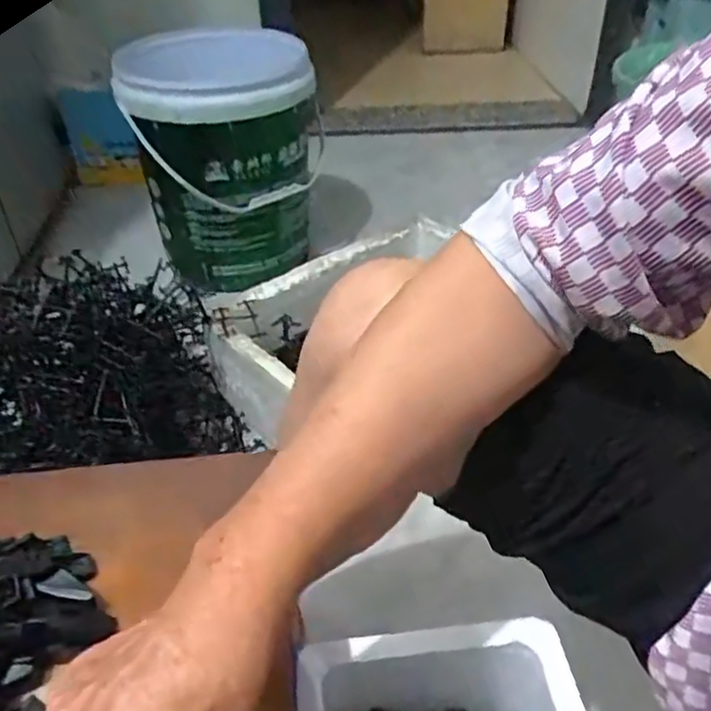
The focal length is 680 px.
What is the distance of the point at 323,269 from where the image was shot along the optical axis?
3.199ft

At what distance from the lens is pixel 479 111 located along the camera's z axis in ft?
5.731

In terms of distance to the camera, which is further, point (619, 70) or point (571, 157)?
point (619, 70)

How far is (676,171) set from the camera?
25.1cm

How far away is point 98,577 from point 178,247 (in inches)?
32.29

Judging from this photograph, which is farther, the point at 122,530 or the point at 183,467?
the point at 183,467

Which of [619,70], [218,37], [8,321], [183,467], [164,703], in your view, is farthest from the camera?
[619,70]

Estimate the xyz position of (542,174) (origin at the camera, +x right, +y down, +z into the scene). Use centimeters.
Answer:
(8.6, -8.3, 31.0)

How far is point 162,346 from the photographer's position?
890 mm

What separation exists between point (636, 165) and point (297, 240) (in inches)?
37.84

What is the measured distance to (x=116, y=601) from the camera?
384 millimetres

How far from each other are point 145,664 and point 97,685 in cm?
2.2

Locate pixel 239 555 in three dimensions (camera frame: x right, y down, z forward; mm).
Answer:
(-48, 82, 278)

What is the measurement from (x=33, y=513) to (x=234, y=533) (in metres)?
0.203

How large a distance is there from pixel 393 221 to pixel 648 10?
26.32 inches

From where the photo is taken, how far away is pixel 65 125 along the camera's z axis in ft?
4.363

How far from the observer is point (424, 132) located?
1693 millimetres

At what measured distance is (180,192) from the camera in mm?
1067

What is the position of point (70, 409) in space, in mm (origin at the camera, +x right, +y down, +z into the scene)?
(-316, 60, 755)

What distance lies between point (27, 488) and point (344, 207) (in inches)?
35.24

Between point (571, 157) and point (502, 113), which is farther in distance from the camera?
point (502, 113)

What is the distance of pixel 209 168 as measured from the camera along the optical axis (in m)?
1.021

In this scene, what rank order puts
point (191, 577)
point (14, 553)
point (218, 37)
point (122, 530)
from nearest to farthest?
point (191, 577) < point (14, 553) < point (122, 530) < point (218, 37)
